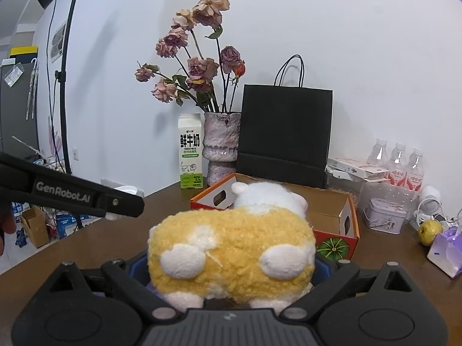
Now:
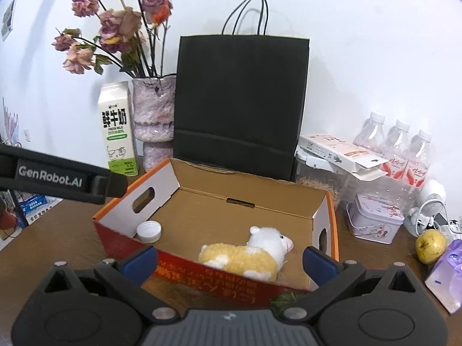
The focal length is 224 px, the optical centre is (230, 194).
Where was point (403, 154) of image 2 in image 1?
[403, 168]
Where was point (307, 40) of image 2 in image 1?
[331, 91]
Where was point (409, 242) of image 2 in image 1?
[414, 234]
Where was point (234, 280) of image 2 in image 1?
hidden
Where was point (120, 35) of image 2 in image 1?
[203, 78]
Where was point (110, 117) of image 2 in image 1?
[187, 139]
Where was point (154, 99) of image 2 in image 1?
[224, 129]
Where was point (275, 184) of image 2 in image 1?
[311, 190]
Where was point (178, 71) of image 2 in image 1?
[243, 110]
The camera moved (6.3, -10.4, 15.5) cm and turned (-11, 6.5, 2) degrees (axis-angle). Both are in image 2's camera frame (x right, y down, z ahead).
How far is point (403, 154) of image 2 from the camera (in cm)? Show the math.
Same point in image 1: (403, 168)
Lens distortion: too large to triangulate
Depth ≈ 36.1 cm
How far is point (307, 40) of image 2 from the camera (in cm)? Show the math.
Same point in image 1: (331, 91)
Lens distortion: too large to triangulate
Depth ≈ 26.3 cm
